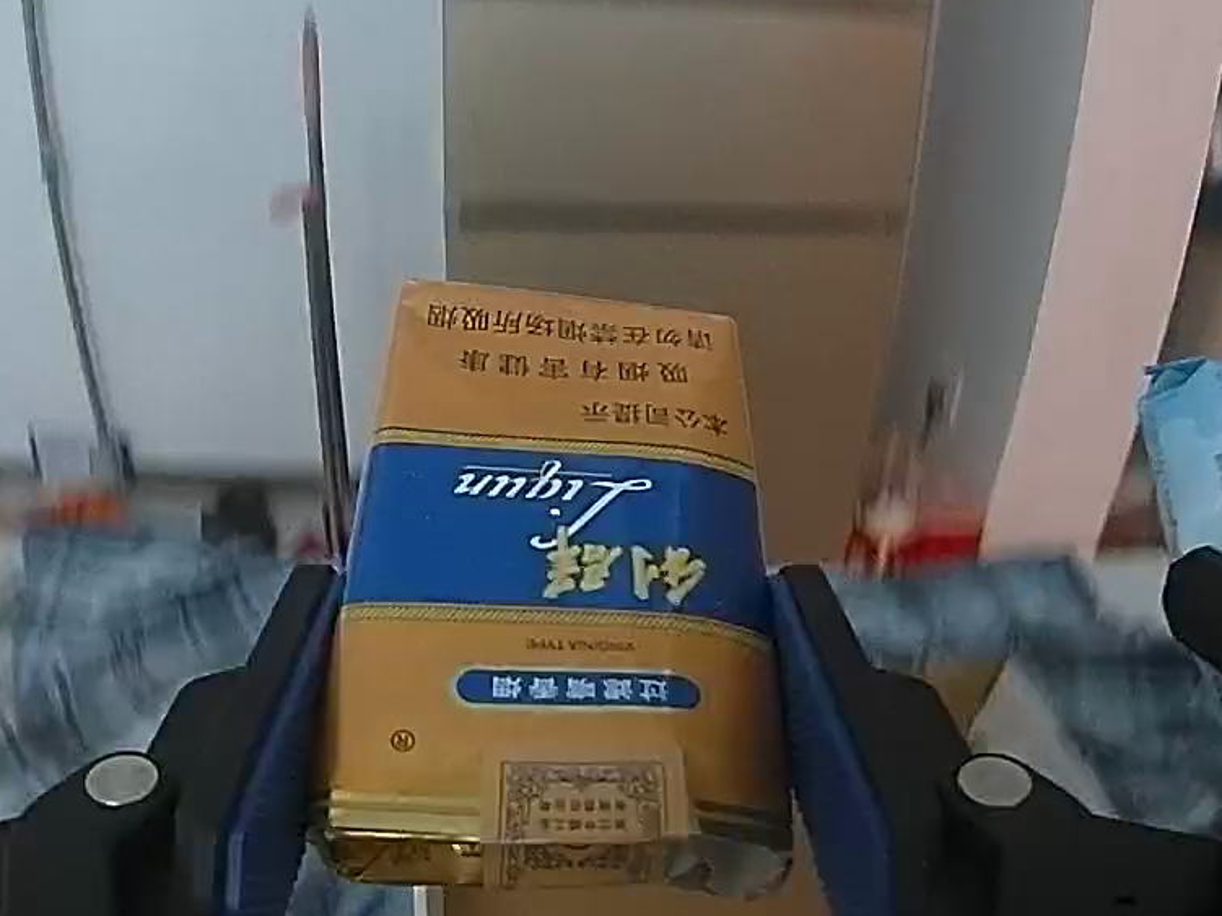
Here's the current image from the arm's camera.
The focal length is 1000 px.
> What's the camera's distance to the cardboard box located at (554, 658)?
10.2 cm
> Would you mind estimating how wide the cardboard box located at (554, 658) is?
4.8 cm
